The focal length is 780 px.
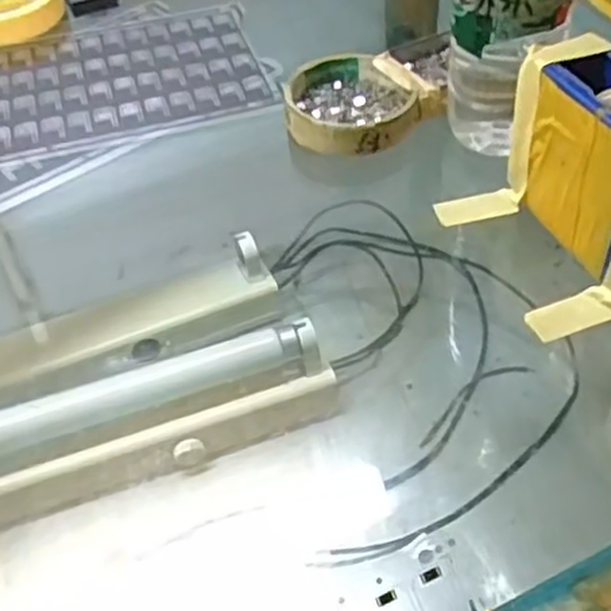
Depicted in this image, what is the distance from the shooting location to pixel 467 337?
1.926 feet

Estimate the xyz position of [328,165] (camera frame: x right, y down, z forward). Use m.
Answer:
(0.015, -0.090, 0.500)

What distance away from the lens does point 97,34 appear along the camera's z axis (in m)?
0.603

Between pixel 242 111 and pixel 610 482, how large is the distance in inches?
13.30

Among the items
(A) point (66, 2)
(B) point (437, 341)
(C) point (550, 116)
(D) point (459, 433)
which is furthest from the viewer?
(A) point (66, 2)

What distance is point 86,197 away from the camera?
648mm

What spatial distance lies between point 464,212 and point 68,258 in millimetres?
367

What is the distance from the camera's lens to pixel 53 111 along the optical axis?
526 mm

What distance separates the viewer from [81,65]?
0.569 meters

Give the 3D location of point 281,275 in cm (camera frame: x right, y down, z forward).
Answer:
(-2.0, -2.4, 64.5)

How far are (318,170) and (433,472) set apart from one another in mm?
209

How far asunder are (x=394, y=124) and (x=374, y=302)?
0.183 m

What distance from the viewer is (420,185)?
0.639 metres

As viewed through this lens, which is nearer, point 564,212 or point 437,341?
point 564,212

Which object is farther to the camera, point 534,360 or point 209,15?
point 209,15

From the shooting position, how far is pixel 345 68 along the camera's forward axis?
514mm

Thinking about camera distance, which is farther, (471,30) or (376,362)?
(376,362)

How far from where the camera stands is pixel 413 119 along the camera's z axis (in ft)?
1.561

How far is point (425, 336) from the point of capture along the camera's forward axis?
0.592 meters

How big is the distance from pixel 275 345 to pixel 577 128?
0.767ft

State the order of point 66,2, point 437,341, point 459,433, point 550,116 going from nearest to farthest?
point 550,116 < point 459,433 < point 437,341 < point 66,2

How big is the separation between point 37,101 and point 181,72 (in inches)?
3.91

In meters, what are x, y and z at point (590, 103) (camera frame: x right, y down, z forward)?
(0.127, -0.091, 0.343)
